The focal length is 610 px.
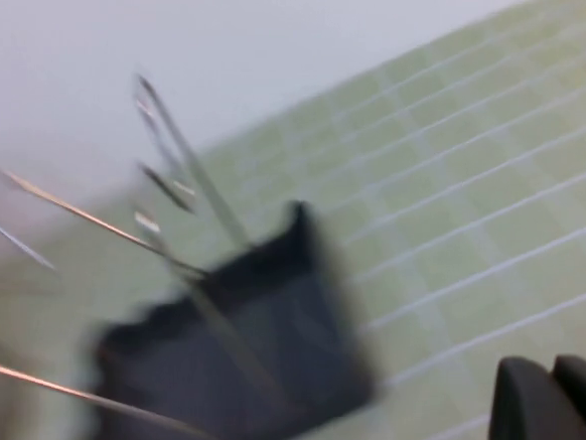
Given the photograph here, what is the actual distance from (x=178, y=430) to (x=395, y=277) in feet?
0.54

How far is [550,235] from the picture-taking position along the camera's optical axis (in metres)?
0.35

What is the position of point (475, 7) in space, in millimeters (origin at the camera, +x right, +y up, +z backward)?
(169, 197, -575)

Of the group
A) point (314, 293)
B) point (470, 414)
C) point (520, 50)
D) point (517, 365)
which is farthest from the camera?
point (520, 50)

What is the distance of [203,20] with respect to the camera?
551 mm

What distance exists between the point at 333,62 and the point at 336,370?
33.8cm

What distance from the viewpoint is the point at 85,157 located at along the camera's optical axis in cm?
62.0

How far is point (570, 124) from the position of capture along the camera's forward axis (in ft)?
1.36

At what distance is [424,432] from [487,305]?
0.263ft

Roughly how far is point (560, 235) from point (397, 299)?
0.328 feet

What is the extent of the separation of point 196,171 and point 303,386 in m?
0.30

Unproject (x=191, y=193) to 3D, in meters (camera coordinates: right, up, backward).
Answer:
(-0.095, 0.024, -0.572)

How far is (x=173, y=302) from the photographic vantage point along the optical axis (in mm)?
462

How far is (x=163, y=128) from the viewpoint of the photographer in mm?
611

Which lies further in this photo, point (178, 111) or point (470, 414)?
point (178, 111)

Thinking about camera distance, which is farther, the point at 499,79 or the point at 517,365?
the point at 499,79

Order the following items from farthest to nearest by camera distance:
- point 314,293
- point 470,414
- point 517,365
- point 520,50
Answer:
1. point 520,50
2. point 314,293
3. point 470,414
4. point 517,365

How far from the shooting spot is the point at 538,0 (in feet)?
1.82

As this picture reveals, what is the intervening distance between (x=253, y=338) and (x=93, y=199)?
320 millimetres

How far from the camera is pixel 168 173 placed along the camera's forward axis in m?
0.62

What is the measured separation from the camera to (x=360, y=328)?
366mm

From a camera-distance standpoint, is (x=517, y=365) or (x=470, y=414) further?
(x=470, y=414)

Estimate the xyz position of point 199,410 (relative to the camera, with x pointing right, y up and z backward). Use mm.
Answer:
(-58, -119, -379)
